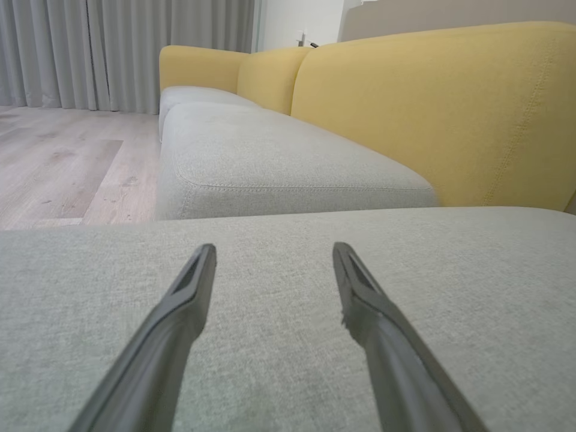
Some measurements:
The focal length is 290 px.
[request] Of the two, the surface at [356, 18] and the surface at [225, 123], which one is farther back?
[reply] The surface at [356, 18]
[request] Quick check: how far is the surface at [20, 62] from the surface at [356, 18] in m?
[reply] 3.02 metres
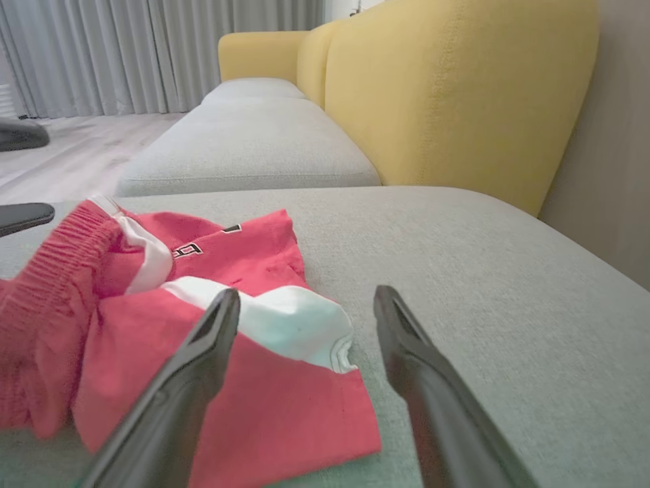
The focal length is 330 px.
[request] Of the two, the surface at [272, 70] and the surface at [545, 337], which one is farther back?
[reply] The surface at [272, 70]
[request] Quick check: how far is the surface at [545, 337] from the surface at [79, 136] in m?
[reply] 3.11 metres
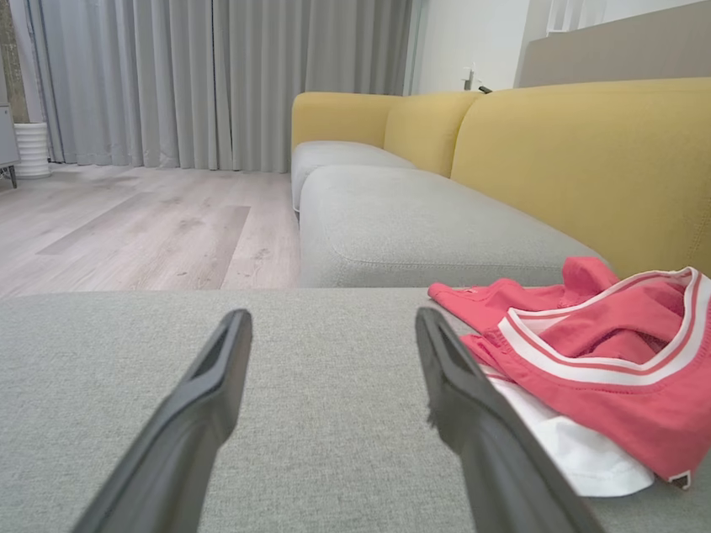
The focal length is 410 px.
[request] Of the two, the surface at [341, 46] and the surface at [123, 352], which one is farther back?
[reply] The surface at [341, 46]
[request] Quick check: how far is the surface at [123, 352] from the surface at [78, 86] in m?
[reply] 3.86 metres
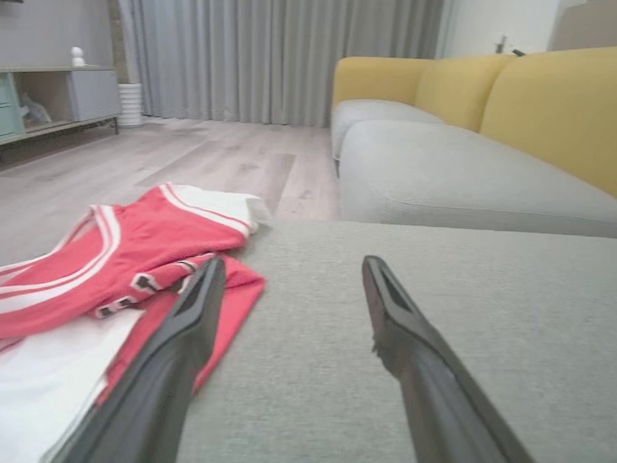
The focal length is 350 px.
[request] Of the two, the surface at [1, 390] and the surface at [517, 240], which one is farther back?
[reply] The surface at [517, 240]
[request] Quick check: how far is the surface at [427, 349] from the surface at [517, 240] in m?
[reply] 0.42 metres
